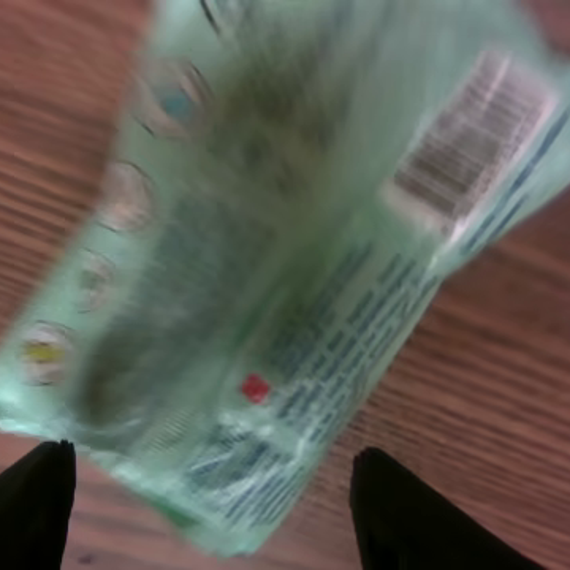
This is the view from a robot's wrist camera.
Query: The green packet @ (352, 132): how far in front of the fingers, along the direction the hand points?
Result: 1.1 in.
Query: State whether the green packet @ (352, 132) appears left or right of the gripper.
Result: Right.
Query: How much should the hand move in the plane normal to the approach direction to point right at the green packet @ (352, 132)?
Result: 1.0 in to the right, 2.2 in up.
